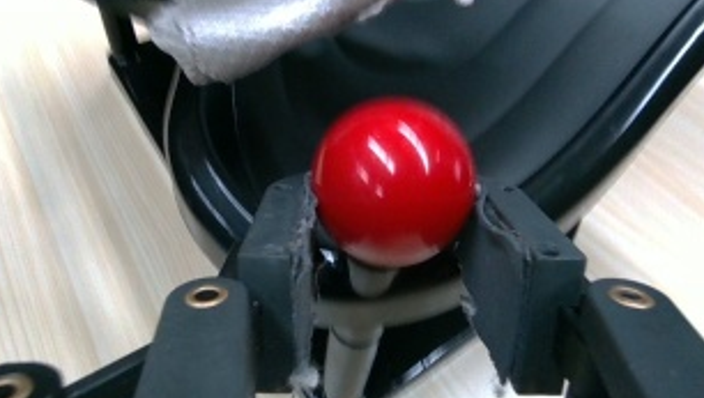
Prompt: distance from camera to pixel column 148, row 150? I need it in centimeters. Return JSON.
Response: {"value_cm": 28.8}

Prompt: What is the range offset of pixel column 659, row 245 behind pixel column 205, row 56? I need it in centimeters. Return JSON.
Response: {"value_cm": 16.8}

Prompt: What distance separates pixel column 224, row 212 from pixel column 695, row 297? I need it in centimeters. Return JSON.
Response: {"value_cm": 25.7}

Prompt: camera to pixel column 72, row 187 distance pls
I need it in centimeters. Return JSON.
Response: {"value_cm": 26.7}

